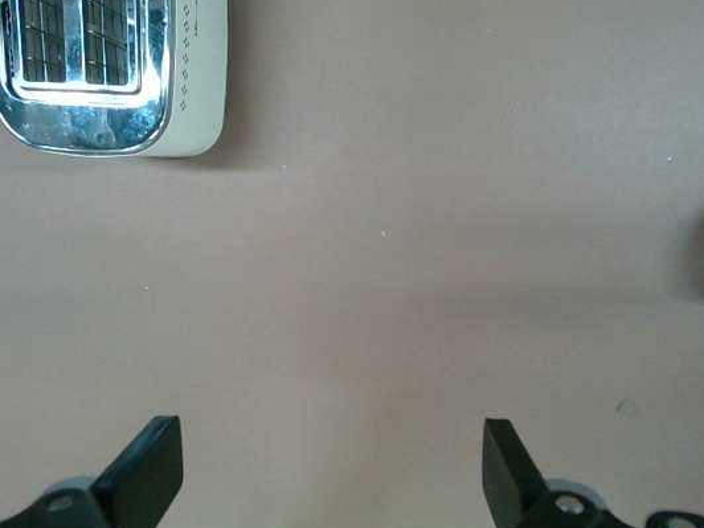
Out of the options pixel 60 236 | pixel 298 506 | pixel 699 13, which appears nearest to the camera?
pixel 699 13

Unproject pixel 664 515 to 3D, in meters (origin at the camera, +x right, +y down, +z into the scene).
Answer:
(0.062, 0.050, 0.100)

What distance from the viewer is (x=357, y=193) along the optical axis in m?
0.60

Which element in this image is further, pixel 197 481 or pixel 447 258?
pixel 197 481

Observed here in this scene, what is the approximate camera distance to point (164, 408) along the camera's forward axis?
2.174 ft

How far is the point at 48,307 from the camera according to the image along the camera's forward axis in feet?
2.12

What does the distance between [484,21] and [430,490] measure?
57.4cm

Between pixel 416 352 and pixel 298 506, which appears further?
pixel 298 506

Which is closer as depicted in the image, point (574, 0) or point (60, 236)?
point (574, 0)

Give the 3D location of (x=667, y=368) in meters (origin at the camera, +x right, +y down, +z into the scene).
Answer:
(0.388, 0.129, 0.619)

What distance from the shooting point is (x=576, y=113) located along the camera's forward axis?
56.9 centimetres

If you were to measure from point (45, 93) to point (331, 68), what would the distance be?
0.28 m

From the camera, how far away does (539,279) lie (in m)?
0.61

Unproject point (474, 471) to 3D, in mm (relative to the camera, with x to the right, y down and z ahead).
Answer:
(158, 267, 658)

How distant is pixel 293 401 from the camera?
65.2cm

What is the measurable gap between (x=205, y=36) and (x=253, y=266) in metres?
0.26

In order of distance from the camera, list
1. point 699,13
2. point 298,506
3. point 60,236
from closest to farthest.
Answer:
point 699,13
point 60,236
point 298,506

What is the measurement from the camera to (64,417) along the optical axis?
0.67 m

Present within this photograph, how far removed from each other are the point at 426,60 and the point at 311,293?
11.81 inches

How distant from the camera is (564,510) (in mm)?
104

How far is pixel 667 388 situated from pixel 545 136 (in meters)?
0.35

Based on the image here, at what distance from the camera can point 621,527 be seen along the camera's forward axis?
108 mm

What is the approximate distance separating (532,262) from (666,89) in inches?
9.53
